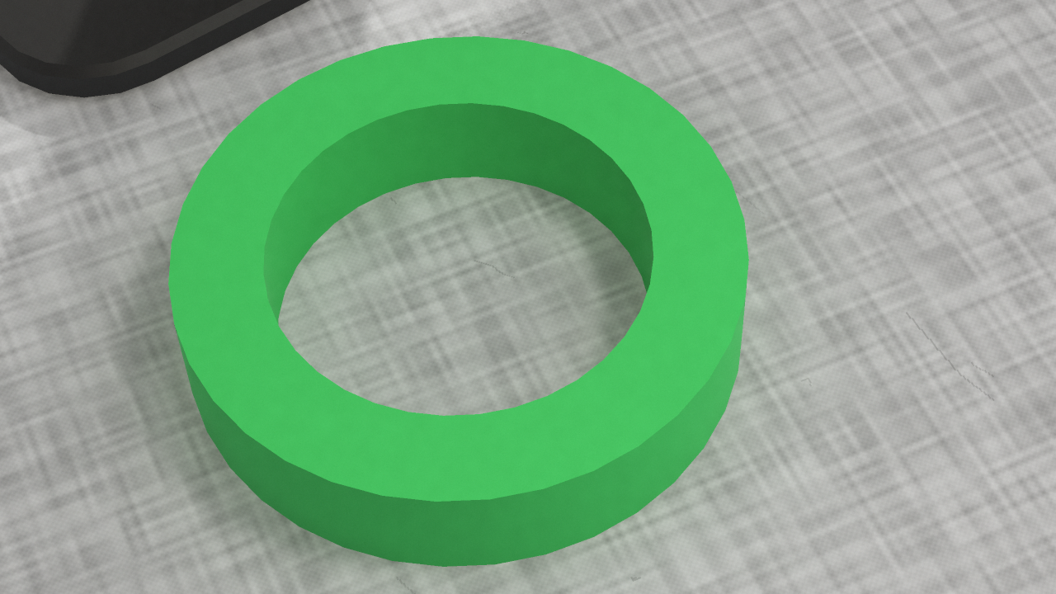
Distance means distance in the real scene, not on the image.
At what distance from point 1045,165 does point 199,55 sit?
0.609 feet

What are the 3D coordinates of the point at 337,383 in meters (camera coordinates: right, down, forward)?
(-0.038, 0.017, 0.452)

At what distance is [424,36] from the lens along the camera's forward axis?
0.506 meters

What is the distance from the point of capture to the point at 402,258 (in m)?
0.470

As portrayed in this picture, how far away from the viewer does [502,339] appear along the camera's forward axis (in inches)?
18.00

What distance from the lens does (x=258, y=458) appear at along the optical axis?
1.383ft

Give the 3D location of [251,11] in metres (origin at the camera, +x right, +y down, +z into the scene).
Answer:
(-0.061, -0.063, 0.501)

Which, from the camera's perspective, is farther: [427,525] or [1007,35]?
[1007,35]

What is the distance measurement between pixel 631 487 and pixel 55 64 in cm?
16.4

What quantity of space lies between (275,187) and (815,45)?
0.425ft

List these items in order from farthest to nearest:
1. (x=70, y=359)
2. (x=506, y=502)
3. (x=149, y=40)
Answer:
(x=149, y=40) → (x=70, y=359) → (x=506, y=502)

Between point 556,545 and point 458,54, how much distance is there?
0.357 ft

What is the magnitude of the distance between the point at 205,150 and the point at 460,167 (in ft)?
0.184

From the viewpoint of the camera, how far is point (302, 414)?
1.375 ft

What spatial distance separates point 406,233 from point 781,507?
100 millimetres

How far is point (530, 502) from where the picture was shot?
0.411 meters

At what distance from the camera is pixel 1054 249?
0.467m

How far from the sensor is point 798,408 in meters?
0.446

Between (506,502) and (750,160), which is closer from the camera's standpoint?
(506,502)

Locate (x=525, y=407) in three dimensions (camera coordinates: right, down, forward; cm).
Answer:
(-0.1, 2.1, 41.9)

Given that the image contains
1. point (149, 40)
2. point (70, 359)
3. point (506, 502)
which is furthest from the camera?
point (149, 40)

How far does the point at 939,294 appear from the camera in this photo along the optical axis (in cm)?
46.1

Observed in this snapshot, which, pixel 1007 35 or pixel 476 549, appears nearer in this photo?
pixel 476 549
